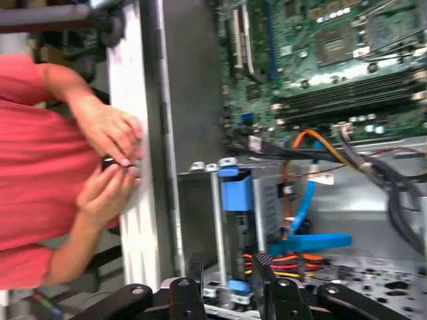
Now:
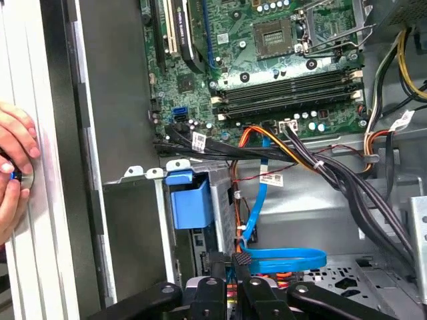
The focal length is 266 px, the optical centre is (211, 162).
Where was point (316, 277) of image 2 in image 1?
[367, 276]
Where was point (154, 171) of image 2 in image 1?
[211, 166]
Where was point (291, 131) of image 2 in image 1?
[343, 134]
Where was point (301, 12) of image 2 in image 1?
[362, 17]
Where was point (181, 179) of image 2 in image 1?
[228, 172]
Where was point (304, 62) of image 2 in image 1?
[365, 66]
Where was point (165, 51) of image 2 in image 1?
[235, 66]
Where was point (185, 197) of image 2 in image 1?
[232, 187]
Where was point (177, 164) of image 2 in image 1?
[228, 161]
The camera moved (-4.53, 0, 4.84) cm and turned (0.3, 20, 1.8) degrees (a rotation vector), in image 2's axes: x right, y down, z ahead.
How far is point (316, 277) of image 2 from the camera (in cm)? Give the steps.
In image 1: (367, 276)
Lens distortion: small
Without the rotation = (367, 276) rotated by (-0.3, -20, -1.8) degrees = (263, 260)
Parallax in x = 263 - 316 = -53 px
Pixels from centre = 263 - 211 = 52 px
Depth = (focal length * move right - pixels from centre * move ahead) / parallax = (266 * (-4.53) - 52 * 4.84) / (-53) = (-1204.98 - 251.68) / (-53) = -1456.66 / (-53) = 27.5 cm
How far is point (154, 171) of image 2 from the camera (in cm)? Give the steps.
In image 1: (211, 166)
Lens distortion: small
Without the rotation = (211, 166) rotated by (-0.3, -20, -1.8) degrees = (114, 169)
Parallax in x = 114 - 154 = -40 px
Pixels from centre = 114 - 211 = -97 px
Depth = (focal length * move right - pixels from centre * move ahead) / parallax = (266 * (-4.53) - (-97) * 4.84) / (-40) = (-1204.98 - (-469.48)) / (-40) = -735.5 / (-40) = 18.4 cm
